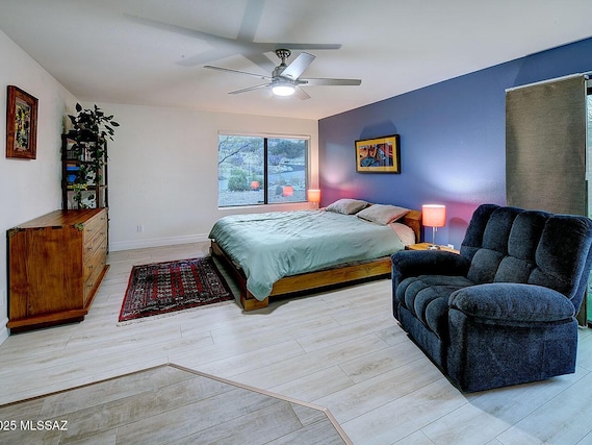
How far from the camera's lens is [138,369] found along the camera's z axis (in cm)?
225

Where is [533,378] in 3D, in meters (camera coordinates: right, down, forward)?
(1.43, 0.94, 1.90)

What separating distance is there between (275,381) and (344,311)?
1.19m

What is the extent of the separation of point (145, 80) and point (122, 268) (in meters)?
2.45

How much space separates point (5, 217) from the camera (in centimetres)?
272

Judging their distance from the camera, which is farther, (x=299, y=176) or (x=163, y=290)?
(x=299, y=176)

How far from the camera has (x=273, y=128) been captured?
6.48 meters

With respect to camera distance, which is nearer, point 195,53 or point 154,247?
point 195,53

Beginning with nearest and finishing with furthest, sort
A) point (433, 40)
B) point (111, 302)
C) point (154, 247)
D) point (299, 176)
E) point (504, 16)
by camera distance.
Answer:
point (504, 16), point (433, 40), point (111, 302), point (154, 247), point (299, 176)

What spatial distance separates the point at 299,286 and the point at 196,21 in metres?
2.47

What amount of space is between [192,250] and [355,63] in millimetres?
3771

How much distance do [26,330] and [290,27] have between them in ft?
10.7

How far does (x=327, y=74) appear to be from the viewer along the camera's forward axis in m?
3.74

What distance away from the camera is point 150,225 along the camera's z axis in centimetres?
575

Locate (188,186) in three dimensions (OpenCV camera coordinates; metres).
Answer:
(-1.92, -0.66, 5.96)

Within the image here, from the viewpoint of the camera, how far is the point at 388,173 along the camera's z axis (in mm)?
4972

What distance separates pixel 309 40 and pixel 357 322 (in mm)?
2459

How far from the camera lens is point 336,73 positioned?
12.2ft

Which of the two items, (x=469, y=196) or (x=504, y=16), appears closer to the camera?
(x=504, y=16)

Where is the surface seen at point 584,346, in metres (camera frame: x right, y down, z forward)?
(2.19, 0.94, 2.37)

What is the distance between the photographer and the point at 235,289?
3.72 metres

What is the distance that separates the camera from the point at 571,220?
1.95 m

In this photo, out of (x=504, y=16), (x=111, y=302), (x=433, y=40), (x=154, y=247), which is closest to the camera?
(x=504, y=16)
